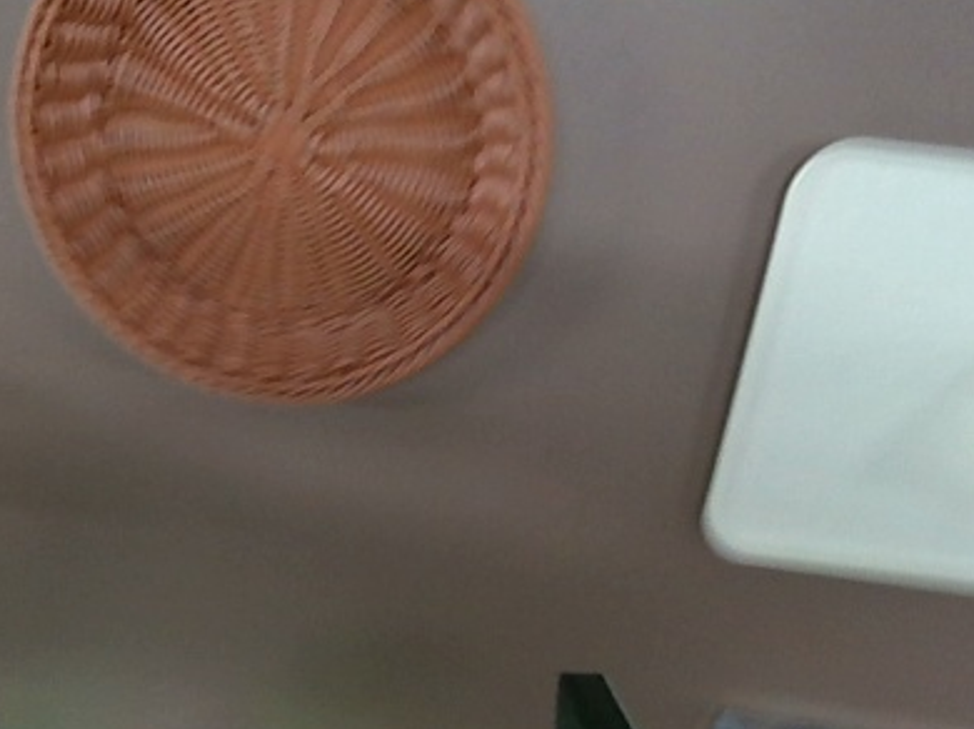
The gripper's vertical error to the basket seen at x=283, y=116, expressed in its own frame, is 13.5 cm up.
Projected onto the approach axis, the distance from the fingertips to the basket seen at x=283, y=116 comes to 42.3 cm.
